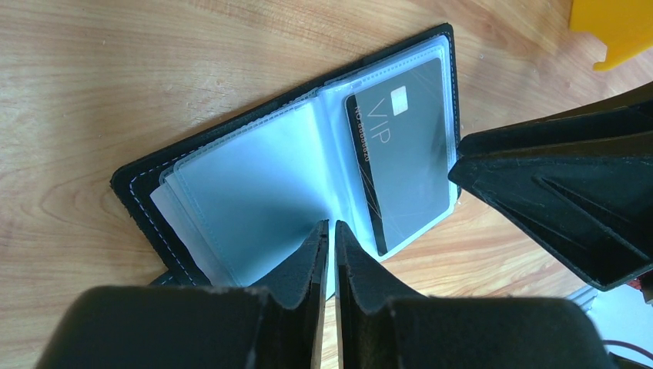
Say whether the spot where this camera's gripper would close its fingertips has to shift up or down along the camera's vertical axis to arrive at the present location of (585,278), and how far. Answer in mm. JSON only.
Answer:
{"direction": "down", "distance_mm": 21}

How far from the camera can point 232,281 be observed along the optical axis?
0.125m

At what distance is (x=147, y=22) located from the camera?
9.2 centimetres

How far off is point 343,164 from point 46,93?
0.318ft

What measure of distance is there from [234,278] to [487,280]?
251mm

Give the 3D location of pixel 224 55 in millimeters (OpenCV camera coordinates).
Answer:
(-35, -43, 107)

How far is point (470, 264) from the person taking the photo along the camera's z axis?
0.868ft

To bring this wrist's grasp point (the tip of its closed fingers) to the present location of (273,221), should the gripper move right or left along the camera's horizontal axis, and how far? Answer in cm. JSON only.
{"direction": "left", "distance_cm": 2.1}

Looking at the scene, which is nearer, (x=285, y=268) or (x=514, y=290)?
(x=285, y=268)

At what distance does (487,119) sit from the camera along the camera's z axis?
0.211 meters

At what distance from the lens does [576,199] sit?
0.440ft

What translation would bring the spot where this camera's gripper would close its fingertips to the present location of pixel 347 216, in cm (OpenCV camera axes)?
(0.8, -0.4, 0.3)

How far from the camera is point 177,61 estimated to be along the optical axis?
0.326 ft

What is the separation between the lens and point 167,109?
10.2 cm

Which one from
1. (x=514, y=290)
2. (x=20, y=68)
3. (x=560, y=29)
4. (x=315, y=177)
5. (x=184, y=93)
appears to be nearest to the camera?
(x=20, y=68)

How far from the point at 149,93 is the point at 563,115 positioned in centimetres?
16.8

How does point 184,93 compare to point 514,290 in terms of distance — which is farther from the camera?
point 514,290

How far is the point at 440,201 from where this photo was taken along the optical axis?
0.181 metres

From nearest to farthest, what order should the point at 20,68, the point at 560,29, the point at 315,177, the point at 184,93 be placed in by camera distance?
1. the point at 20,68
2. the point at 184,93
3. the point at 315,177
4. the point at 560,29

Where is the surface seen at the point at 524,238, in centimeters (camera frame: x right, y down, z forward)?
(18.6, 4.9, 31.9)

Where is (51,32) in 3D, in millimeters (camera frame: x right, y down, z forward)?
(-70, -38, 81)

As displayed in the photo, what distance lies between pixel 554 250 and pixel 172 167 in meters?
0.157

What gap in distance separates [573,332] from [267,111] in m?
0.108

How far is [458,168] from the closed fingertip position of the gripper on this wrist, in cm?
6.6

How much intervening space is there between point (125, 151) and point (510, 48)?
21.2 centimetres

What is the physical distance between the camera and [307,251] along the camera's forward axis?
0.104 metres
